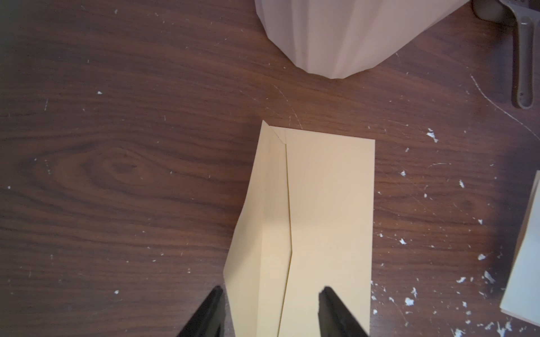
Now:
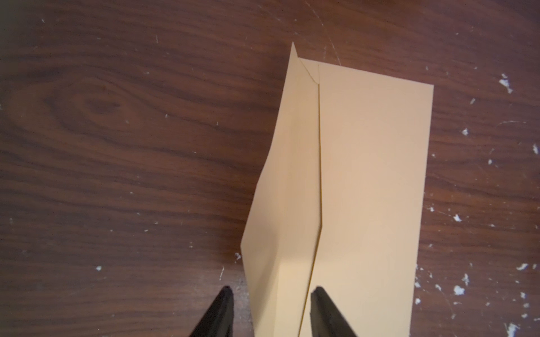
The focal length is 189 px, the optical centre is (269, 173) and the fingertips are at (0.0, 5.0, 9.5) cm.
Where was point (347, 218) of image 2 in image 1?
[312, 245]
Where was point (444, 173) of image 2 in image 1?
[389, 206]
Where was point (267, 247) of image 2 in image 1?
[249, 270]
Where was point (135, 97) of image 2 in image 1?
[148, 160]
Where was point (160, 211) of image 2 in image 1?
[165, 245]
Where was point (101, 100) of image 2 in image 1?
[123, 164]
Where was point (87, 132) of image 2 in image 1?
[111, 187]
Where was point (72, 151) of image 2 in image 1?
[100, 202]
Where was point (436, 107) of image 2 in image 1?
[378, 155]
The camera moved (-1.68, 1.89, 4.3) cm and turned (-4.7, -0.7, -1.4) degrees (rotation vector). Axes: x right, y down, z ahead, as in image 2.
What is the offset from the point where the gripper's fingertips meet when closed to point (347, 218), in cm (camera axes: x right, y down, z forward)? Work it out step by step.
Match in image 1: (312, 245)
Lens distortion: small
With the camera's turn undone = (312, 245) rotated by (4.7, 0.7, 1.4) degrees = (312, 229)
Shift in x = 312 - 347 = -35 px
Pixels from centre = 312 - 269 = 43 px
Depth = (focal length * move right - pixels from centre * move ahead) / shift = (189 * (-1.68) - 43 * 4.3) / (-35) = (-317.52 - 184.9) / (-35) = -502.42 / (-35) = 14.4 cm
Right of the camera ≈ 5.9 cm
Down from the camera ≈ 3.2 cm
From the fingertips = (right, down, depth) - fingertips = (5.9, 3.2, 14.4) - (0.0, 5.0, 9.5) = (5.9, -1.8, 4.9) cm
Between the fingers? no
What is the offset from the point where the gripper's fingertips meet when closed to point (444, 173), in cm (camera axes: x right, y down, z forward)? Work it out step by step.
Match in image 1: (389, 206)
Lens distortion: small
With the camera's turn undone = (389, 206) rotated by (4.7, 0.7, 1.4) degrees = (390, 193)
Shift in x = 390 - 444 = -54 px
Pixels from centre = 390 - 269 = 121 px
Depth = (focal length * move right - pixels from centre * move ahead) / shift = (189 * (-1.68) - 121 * 4.3) / (-54) = (-317.52 - 520.3) / (-54) = -837.82 / (-54) = 15.5 cm
Right of the camera = (x - centre x) * depth / focal length = (444 - 269) * 15.5 / 189 = 14.4 cm
Down from the camera = (y - centre y) * depth / focal length = (173 - 173) * 15.5 / 189 = 0.0 cm
From the fingertips = (right, down, depth) - fingertips = (14.4, 0.0, 15.5) - (0.0, 5.0, 9.5) = (14.4, -5.0, 6.0) cm
Between the fingers? no
